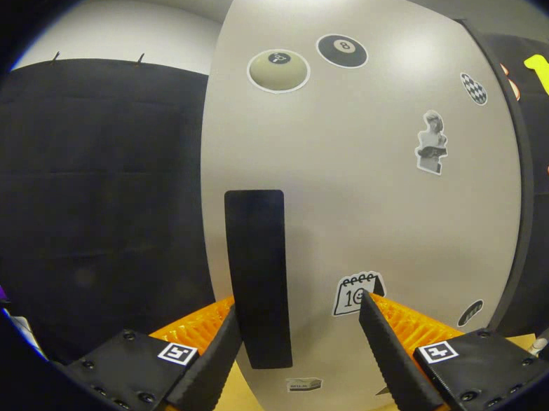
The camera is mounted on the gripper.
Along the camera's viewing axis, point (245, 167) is 5.7 in out.
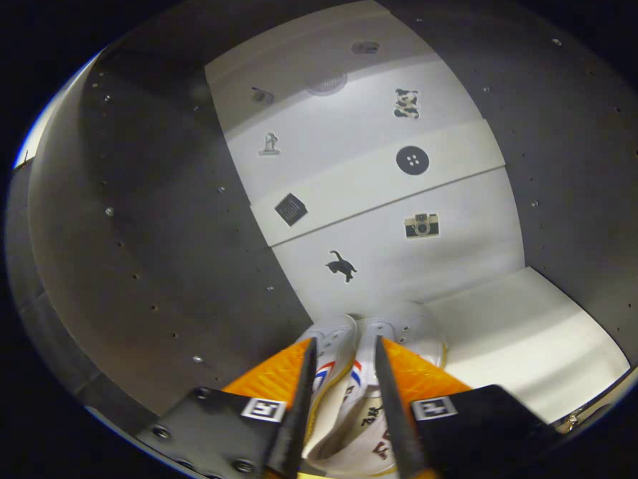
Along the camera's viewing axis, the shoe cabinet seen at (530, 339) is 4.9 in out.
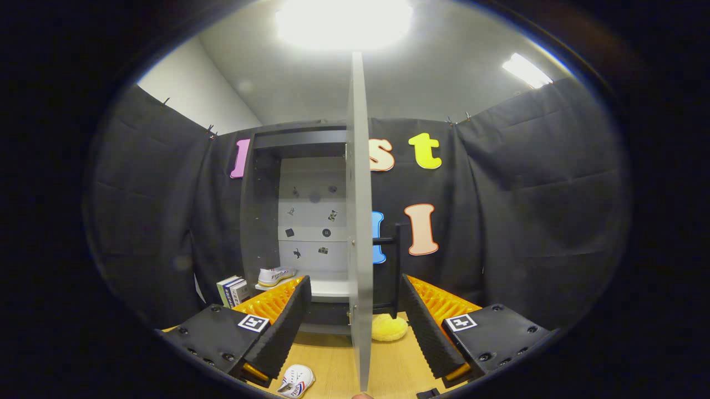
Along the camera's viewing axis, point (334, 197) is 31.9 in out.
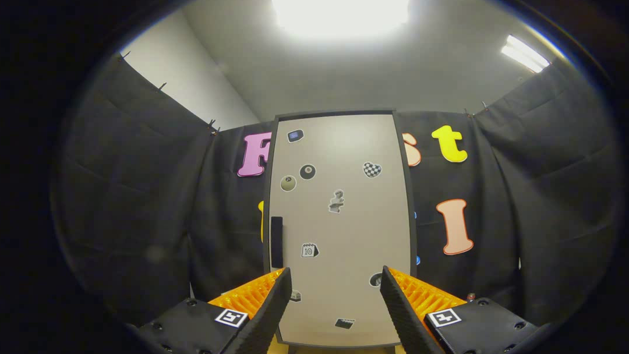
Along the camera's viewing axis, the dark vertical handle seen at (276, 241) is 16.8 in out.
